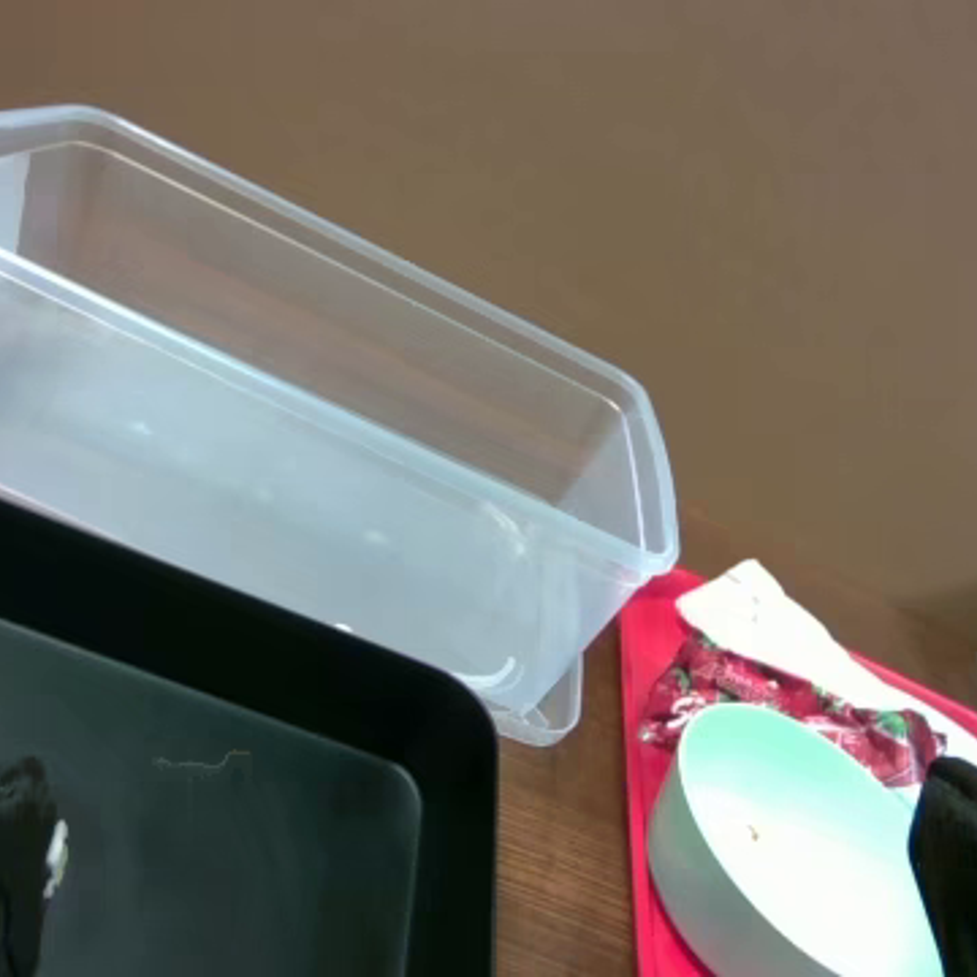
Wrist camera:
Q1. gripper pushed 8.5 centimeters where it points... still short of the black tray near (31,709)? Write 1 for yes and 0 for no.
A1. 1

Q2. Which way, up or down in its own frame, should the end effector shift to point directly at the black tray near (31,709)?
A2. down

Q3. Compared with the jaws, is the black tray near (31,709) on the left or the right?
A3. left

